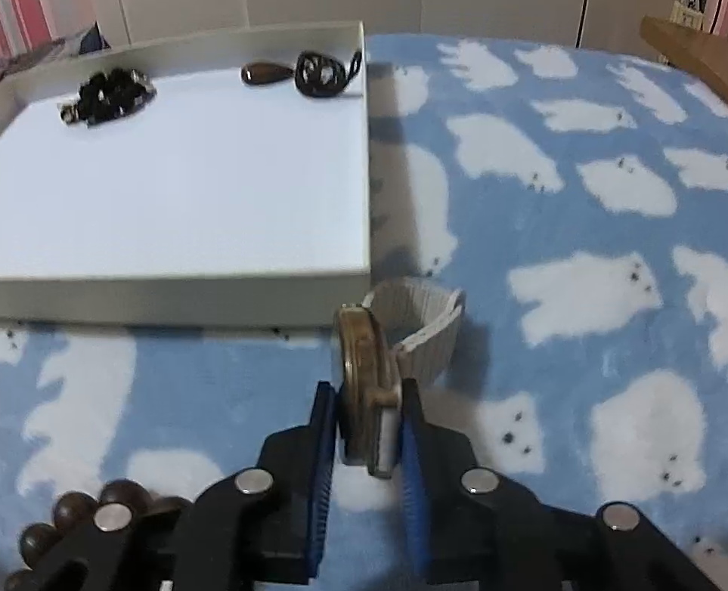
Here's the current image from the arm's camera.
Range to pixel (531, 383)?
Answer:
roughly 16.4 cm
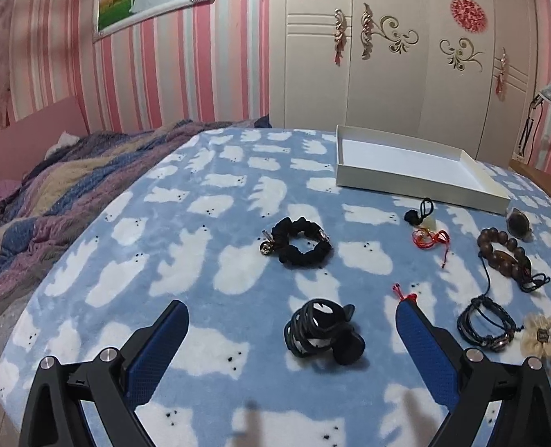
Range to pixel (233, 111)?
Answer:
roughly 182.2 cm
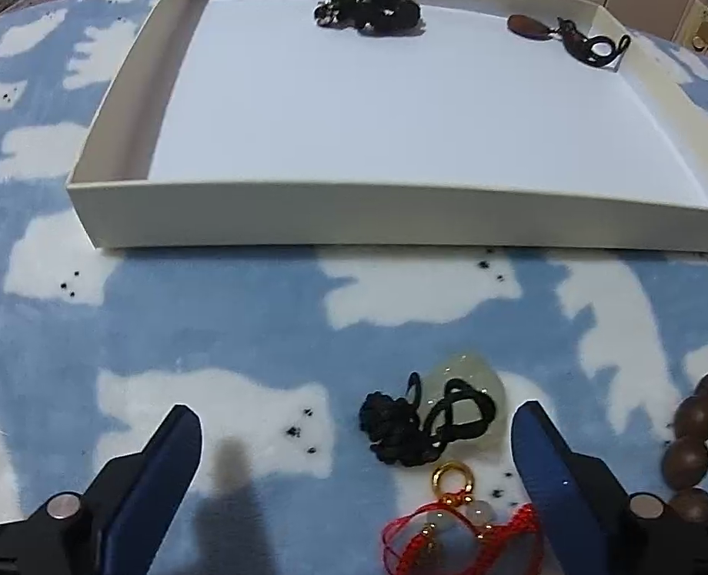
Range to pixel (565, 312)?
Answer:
roughly 17.1 cm
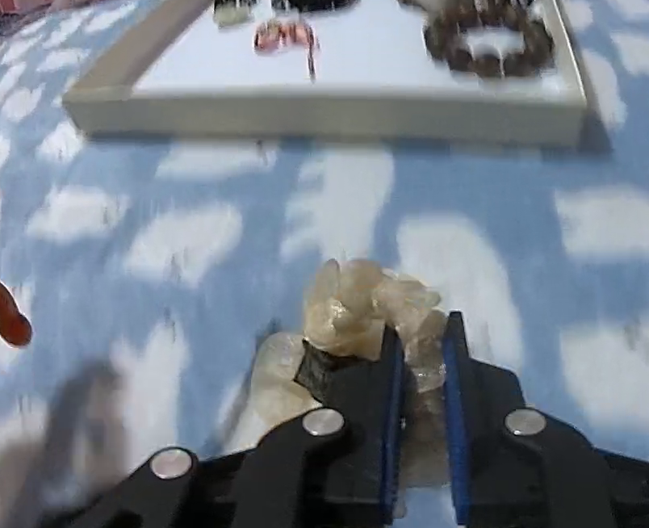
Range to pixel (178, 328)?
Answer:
roughly 20.6 cm
